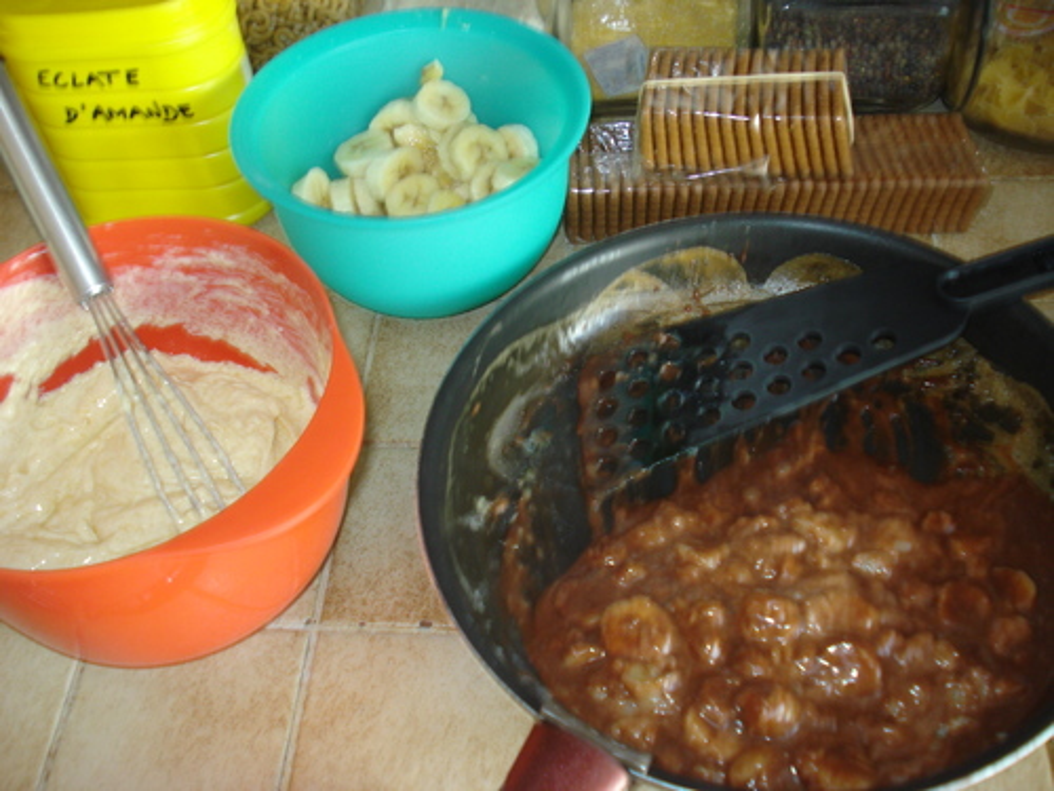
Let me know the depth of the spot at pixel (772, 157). About 688 millimetres.
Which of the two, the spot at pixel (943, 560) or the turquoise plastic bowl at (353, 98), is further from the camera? The turquoise plastic bowl at (353, 98) sits farther back.
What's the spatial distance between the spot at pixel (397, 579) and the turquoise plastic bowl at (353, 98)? Around 273 millimetres, point to point.
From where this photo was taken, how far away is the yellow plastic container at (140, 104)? I'd say 687 millimetres.
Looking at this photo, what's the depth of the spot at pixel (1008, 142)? It's about 756 millimetres away.
